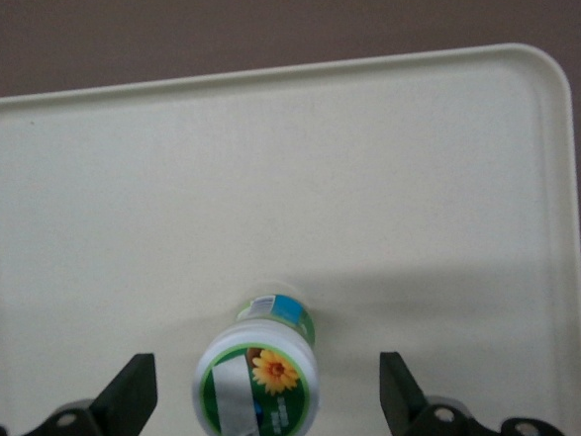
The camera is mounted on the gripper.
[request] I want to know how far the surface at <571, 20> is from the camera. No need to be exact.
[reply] 9 in
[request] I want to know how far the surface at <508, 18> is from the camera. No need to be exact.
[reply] 9 in
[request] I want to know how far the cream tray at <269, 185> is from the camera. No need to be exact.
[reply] 9 in
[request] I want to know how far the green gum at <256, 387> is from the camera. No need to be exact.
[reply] 6 in
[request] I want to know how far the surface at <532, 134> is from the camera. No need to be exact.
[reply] 9 in
